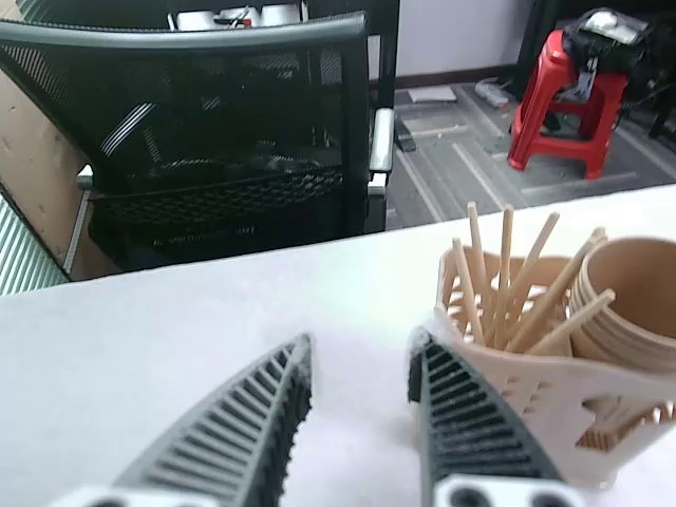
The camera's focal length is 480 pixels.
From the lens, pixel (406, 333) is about 388 mm away.
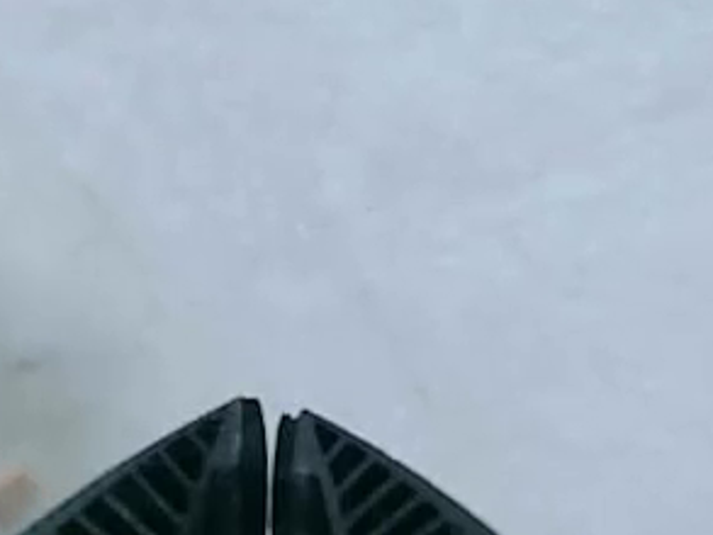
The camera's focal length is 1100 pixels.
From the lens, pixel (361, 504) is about 118 mm away.
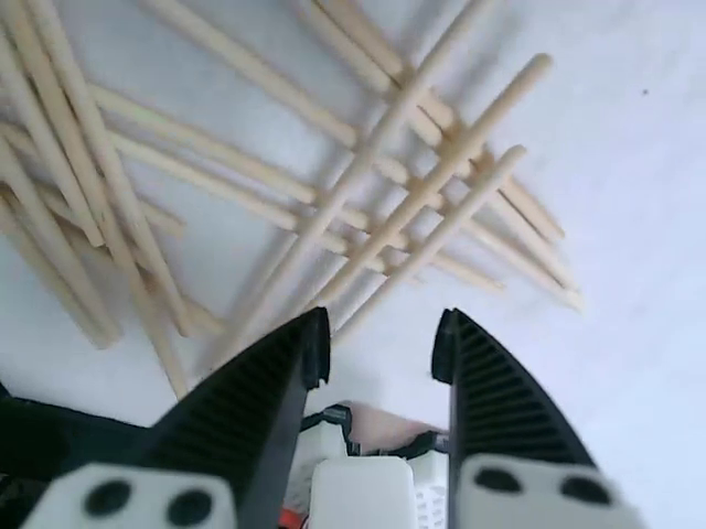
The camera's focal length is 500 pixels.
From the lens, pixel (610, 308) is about 184 mm away.
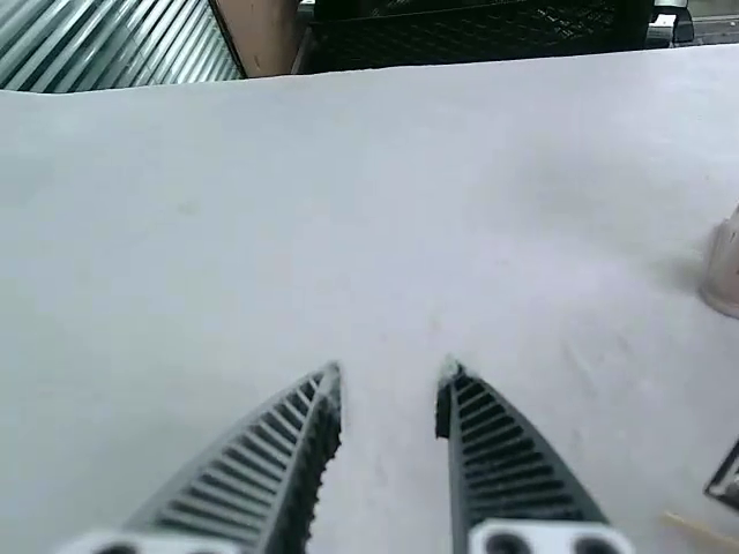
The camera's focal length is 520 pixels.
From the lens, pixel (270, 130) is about 357 mm away.
